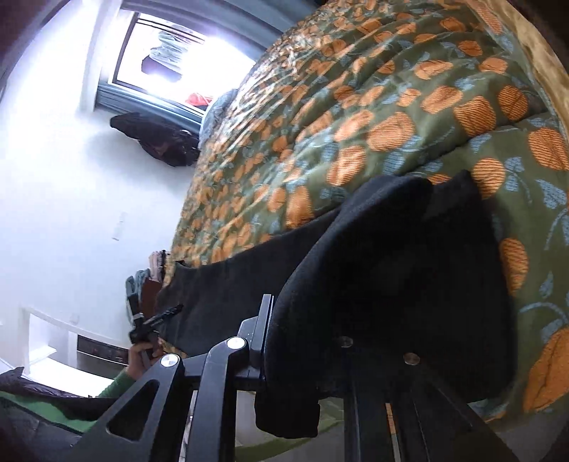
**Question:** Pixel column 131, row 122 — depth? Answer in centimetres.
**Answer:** Close to 184.5 centimetres.

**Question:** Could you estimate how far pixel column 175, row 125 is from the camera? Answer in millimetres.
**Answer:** Roughly 2222 millimetres.

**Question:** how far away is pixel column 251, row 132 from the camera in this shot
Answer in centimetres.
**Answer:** That's 46.5 centimetres.

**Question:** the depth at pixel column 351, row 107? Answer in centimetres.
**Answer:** 23.3 centimetres or so.

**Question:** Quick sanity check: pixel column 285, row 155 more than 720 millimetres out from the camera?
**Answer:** No.

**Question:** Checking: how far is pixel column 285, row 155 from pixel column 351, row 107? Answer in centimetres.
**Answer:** Roughly 15.7 centimetres in a straight line.

